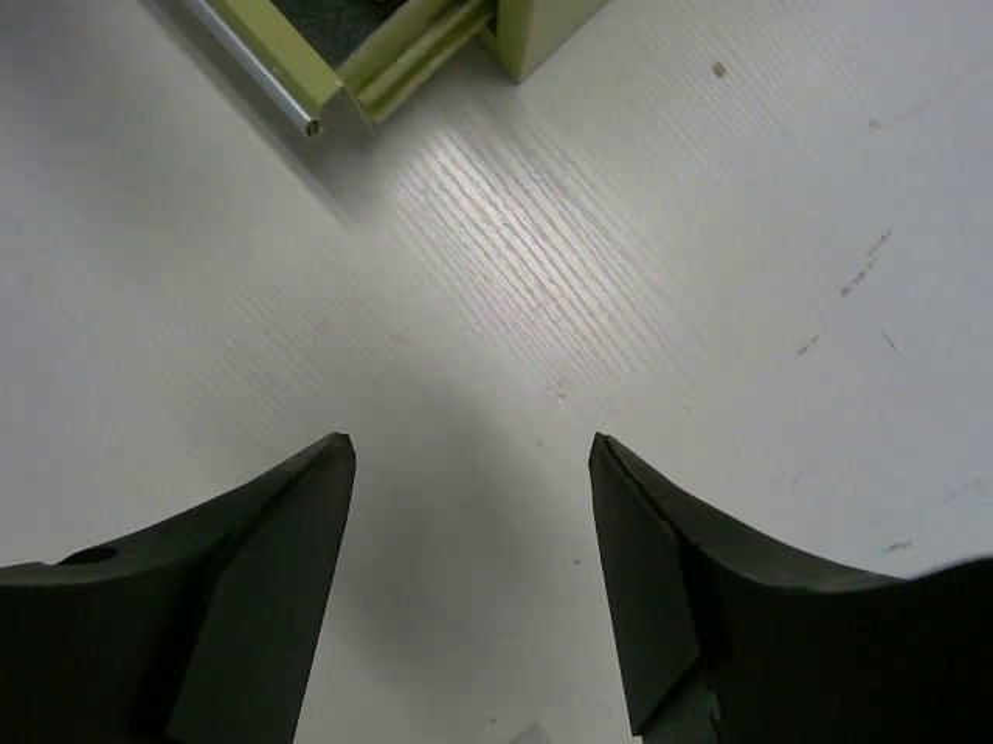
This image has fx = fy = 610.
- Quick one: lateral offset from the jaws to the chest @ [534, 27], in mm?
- Right by 18 mm
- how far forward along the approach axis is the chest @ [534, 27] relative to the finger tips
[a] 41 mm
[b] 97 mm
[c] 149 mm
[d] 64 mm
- c
